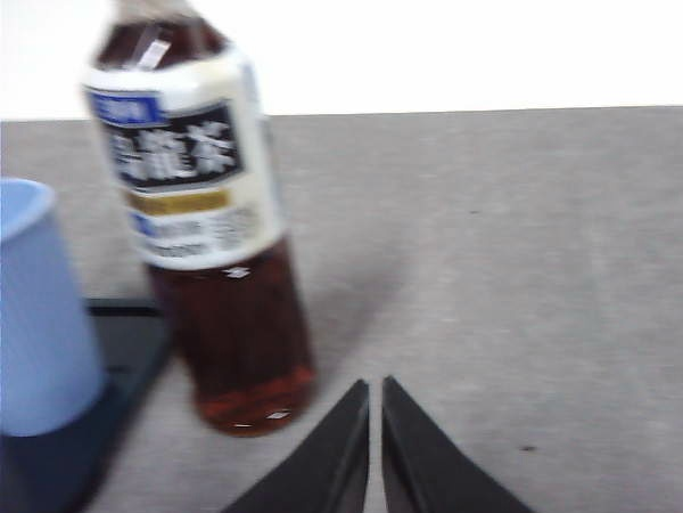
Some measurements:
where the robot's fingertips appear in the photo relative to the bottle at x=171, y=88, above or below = below
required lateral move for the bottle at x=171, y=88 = left
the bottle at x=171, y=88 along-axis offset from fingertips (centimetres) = 7.2
